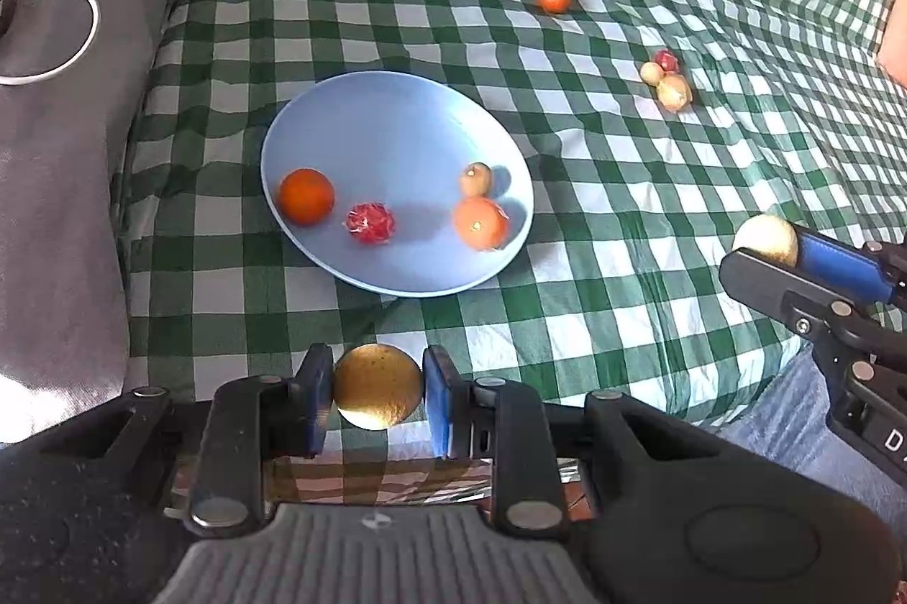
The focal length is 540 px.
<question>If both were the same real size, which would look smaller in the photo: the golden-brown round fruit @ <378, 386> or the red netted fruit @ <371, 223>?
(1) the red netted fruit (2) the golden-brown round fruit</question>
<answer>1</answer>
<question>Would it be accurate to say the red netted fruit @ <371, 223> is farther from the camera than the golden-brown round fruit @ <378, 386>?
(1) no (2) yes</question>
<answer>2</answer>
